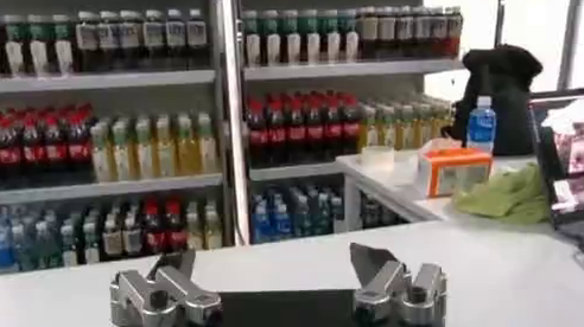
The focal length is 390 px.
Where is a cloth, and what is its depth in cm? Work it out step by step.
Location: (511, 199)
Endpoints: (492, 175), (507, 221)
Span in pixels = √((507 − 492)² + (221 − 175)²) = 48 px
Physical span ≈ 9.5 cm
Depth = focal length × physical span ÷ span in pixels = 390 × 9.5 ÷ 48 = 77.2 cm
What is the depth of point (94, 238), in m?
1.38
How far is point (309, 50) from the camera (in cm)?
141.4
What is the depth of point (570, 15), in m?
2.20
